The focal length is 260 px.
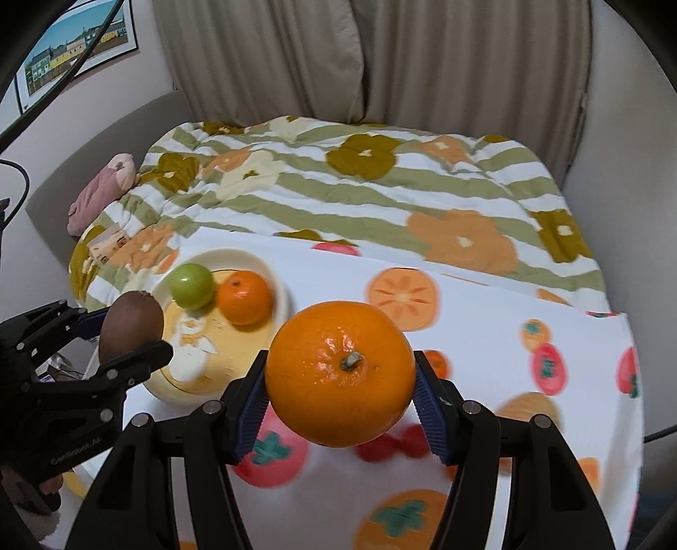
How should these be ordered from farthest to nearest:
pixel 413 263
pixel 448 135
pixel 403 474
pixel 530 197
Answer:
pixel 448 135 > pixel 530 197 > pixel 413 263 > pixel 403 474

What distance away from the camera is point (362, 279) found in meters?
0.30

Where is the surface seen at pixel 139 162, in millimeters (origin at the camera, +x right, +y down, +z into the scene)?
(-956, -610, 858)

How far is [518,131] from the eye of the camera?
2.703 ft

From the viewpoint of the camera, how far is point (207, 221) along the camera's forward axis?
71.2 cm

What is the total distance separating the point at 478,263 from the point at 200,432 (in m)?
0.58

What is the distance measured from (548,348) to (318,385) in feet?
0.94

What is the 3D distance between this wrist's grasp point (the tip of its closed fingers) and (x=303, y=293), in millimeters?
170

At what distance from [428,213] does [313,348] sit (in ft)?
2.06

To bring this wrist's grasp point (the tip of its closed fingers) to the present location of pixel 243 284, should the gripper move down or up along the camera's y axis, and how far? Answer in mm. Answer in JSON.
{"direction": "up", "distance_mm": 41}

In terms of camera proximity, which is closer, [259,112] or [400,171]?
[400,171]

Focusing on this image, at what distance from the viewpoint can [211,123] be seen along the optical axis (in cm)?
108.2

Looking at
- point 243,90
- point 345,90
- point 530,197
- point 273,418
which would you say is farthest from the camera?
point 243,90

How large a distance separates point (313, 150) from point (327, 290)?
2.480ft

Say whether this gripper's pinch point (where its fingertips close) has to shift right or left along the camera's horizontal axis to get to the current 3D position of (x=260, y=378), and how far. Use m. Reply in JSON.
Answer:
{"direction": "left", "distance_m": 0.031}

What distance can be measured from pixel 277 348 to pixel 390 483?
6.84 inches

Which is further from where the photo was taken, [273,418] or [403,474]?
[273,418]

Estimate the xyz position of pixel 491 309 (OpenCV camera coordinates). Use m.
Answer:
(0.173, 0.024, 0.260)

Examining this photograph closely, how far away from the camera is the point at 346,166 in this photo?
2.545ft

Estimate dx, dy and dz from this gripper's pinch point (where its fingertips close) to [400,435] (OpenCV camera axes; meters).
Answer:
(0.049, 0.081, 0.051)

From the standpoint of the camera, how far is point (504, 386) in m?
0.21

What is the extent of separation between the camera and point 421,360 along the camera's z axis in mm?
99

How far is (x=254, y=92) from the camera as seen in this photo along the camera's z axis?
40.44 inches

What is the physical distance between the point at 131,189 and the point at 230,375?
1013 millimetres

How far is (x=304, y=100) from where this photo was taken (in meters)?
1.01

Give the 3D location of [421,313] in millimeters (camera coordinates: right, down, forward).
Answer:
(88, 26, 265)

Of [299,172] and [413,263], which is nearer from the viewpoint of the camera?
[413,263]
